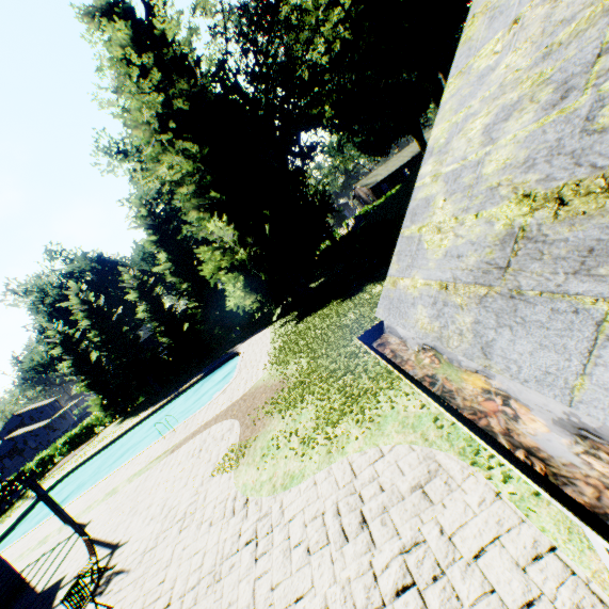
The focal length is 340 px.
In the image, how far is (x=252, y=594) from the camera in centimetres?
540

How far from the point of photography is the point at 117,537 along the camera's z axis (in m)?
10.4

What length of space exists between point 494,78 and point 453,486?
16.9 ft

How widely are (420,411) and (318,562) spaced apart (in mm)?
3373

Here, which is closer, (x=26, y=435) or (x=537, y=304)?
(x=537, y=304)

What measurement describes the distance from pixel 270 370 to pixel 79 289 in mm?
27888

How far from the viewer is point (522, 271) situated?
3.96 feet

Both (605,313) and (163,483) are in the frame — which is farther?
(163,483)

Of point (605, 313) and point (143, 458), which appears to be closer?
point (605, 313)

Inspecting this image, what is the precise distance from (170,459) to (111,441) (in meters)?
17.7

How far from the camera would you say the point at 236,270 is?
84.7ft

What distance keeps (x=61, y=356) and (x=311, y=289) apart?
134 ft

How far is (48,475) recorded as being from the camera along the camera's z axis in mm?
32010

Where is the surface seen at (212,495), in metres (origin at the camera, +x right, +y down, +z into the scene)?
(-2.54, 5.28, 9.07)

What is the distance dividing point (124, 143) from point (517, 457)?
1712 inches

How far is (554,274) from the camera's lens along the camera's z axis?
1076 millimetres

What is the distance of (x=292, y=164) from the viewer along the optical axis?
86.6ft

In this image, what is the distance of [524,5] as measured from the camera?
170 centimetres

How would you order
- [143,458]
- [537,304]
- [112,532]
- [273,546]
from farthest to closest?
[143,458] > [112,532] > [273,546] > [537,304]

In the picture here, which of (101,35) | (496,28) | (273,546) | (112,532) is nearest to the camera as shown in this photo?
(496,28)

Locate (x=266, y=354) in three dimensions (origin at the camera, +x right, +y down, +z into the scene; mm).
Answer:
(-2308, 3000, 19896)

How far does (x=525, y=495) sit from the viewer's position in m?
4.34

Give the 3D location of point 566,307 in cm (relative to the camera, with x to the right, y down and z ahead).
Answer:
(74, 1, 100)
